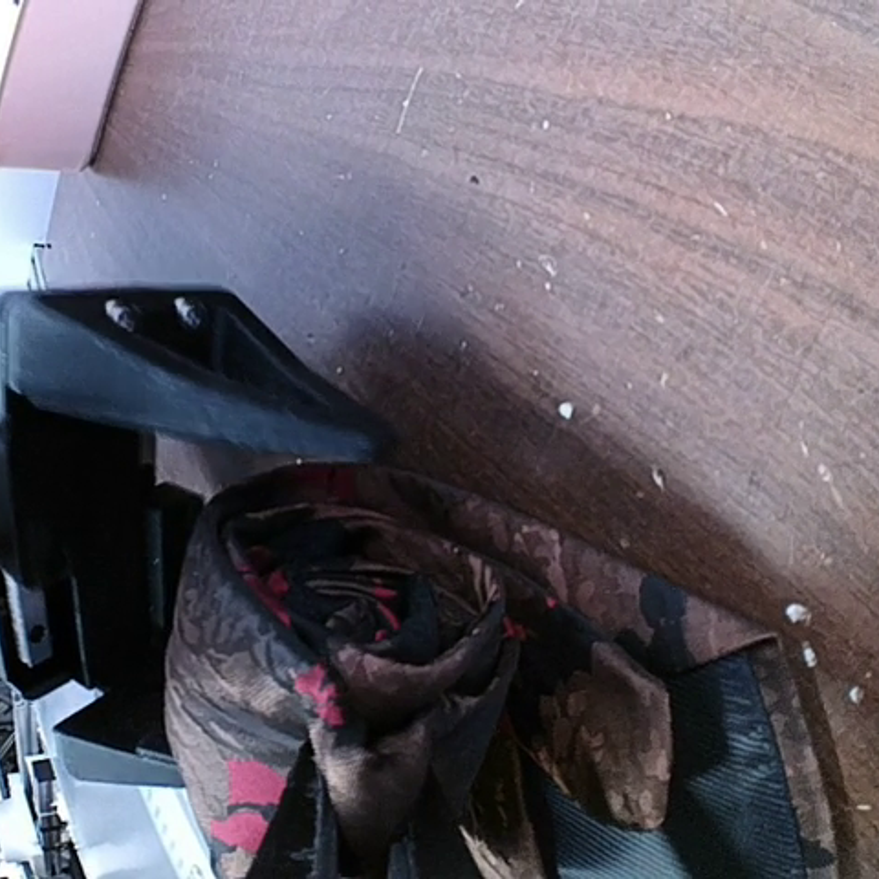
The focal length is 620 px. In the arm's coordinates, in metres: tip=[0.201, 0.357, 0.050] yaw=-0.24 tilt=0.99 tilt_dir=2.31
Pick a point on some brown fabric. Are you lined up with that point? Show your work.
Brown fabric: at (376, 614)
Where the gripper would land if it went straight down: (518, 706)
Offset right in the picture ~ 0.003 m
Offset up in the picture ~ 0.027 m
Picture right, in the arm's axes = (cos(yaw), sin(yaw)) = (cos(-0.24), sin(-0.24)) = (0.971, -0.238)
Picture up, in the arm's axes = (-sin(yaw), cos(yaw)) = (0.238, 0.971)
Move = offset right * picture right + offset up * picture up = 0.003 * (0.971, -0.238) + 0.027 * (0.238, 0.971) = (0.009, 0.026) m
Goal = tip + move = (0.201, 0.357) + (0.009, 0.026) = (0.210, 0.383) m
Distance to move = sqrt(0.009**2 + 0.026**2) = 0.028 m
Lined up (within 0.02 m)? 0.028 >= 0.02, so no
